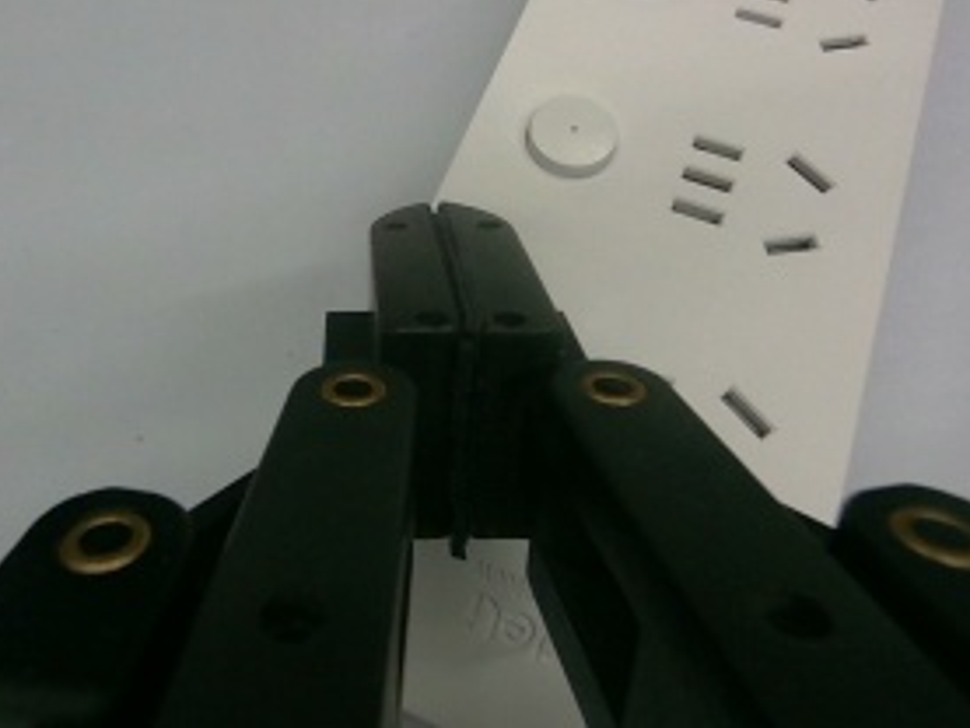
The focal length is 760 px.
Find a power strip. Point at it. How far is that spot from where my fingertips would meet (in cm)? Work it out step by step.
Where the fingertips would meet: pixel (450, 351), depth ≈ 11.2 cm
Power strip: pixel (688, 145), depth ≈ 12.2 cm
Forward = object depth − fingertip depth = 12.2 − 11.2 = 1.0 cm
Right of the fingertips ≈ 4.0 cm
Down from the fingertips ≈ -3.3 cm
Total distance = √(forward² + right² + down²) = √(1.0² + 4.0² + (-3.3)²) = 5.3 cm
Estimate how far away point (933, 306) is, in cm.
14.1
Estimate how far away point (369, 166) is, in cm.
16.2
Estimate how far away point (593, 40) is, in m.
0.133
